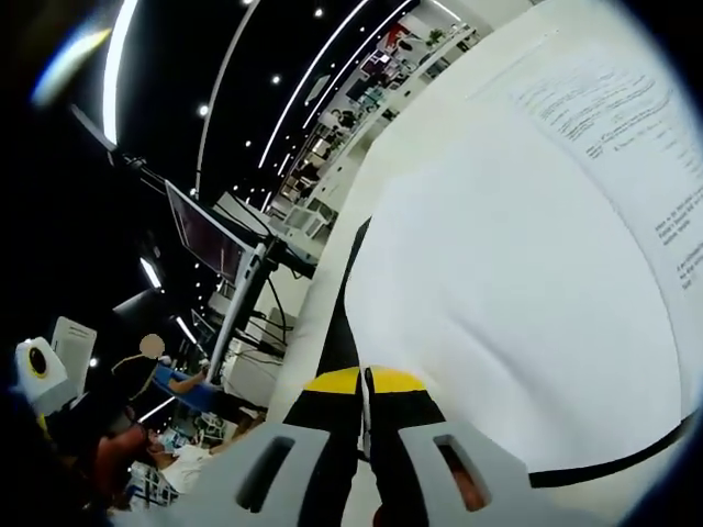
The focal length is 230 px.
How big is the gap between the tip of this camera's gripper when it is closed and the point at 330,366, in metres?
0.119

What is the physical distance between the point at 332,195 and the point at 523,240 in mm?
2782

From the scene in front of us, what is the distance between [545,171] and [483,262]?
0.241 ft

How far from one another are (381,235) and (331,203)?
8.692 ft

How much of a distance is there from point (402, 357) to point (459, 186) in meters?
0.150

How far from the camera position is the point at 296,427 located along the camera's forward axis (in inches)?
2.23

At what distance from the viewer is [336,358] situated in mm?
227

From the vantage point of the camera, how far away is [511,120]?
0.482 feet

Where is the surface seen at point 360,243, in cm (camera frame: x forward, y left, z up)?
(34.5, -0.2, 3.8)

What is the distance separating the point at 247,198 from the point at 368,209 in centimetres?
529.9

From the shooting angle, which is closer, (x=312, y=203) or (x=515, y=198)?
(x=515, y=198)

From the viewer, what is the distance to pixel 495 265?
112mm

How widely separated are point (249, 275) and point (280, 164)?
214.64 inches

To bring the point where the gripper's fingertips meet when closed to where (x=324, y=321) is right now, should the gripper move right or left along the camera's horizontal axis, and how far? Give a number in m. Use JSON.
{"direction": "left", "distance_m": 0.053}

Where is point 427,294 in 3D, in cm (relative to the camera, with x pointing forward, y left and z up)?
(15.4, -4.7, -1.8)

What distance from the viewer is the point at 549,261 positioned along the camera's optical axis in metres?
0.081

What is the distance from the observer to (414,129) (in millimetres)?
449

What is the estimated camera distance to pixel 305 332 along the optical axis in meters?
0.360

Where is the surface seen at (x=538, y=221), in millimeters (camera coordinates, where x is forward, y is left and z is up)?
(95, -95, 25)

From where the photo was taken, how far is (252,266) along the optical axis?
361 mm

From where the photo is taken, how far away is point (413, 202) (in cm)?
25.7

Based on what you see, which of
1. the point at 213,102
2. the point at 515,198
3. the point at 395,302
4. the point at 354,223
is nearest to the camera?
the point at 515,198

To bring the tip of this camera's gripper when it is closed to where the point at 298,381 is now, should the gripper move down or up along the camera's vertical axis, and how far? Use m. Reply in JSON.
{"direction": "down", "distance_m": 0.093}

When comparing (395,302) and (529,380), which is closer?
(529,380)

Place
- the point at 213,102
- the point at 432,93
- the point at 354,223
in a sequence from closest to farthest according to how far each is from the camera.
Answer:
the point at 354,223 → the point at 432,93 → the point at 213,102

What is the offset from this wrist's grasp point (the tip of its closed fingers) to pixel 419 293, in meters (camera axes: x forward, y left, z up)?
(0.039, -0.039, 0.044)

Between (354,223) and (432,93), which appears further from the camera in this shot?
(432,93)
